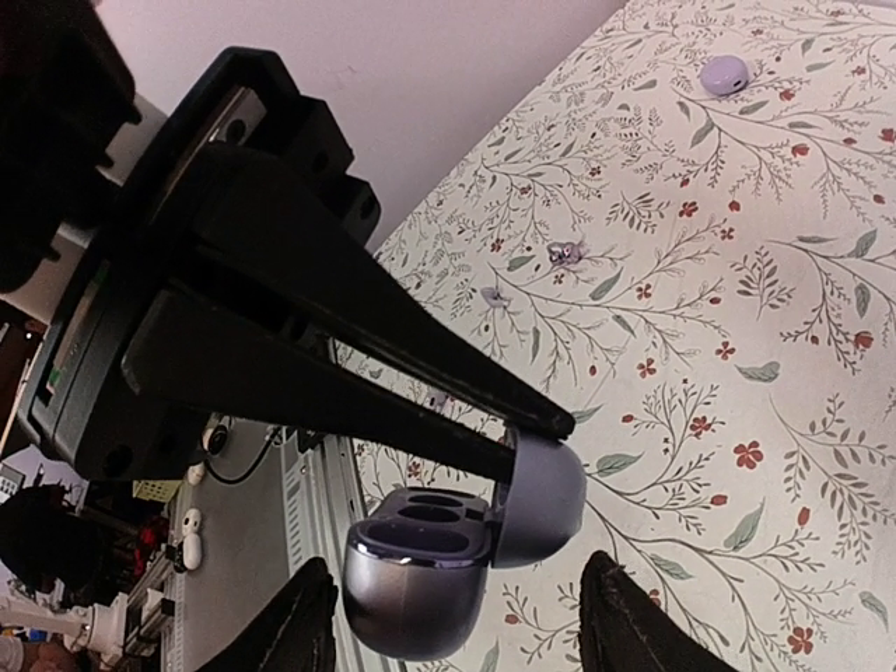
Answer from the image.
Query: What left-right shift would put the TCP in line with the shiny greyish earbud at (563, 252) in cm? Return JSON. Use signs: + is left.
Result: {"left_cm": -9.9}
